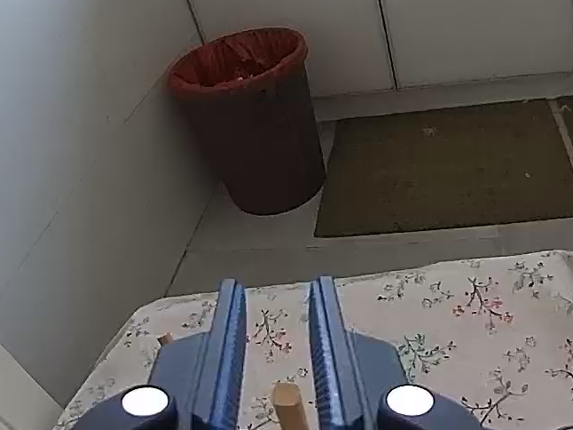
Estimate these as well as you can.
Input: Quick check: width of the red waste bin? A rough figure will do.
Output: 23 centimetres
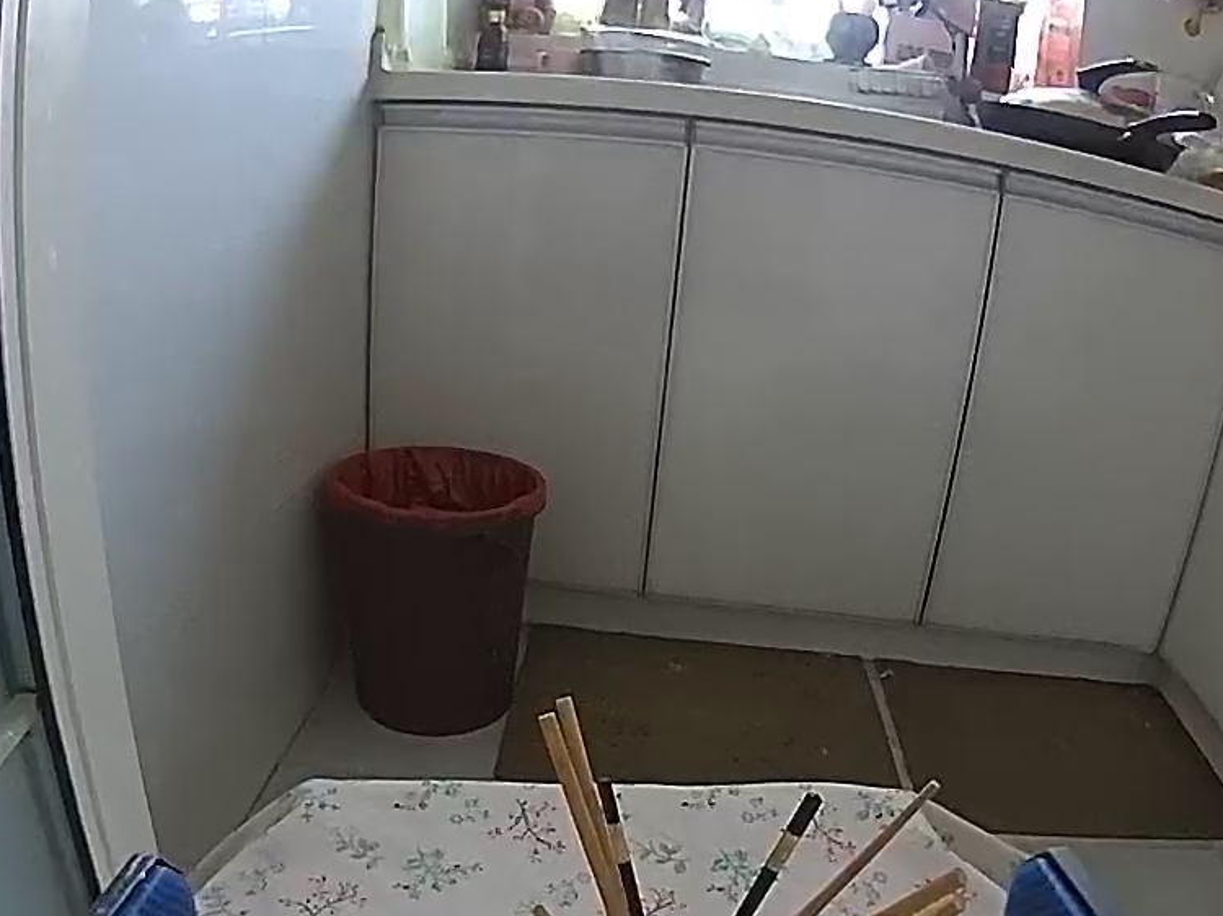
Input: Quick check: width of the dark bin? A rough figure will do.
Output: 23 centimetres
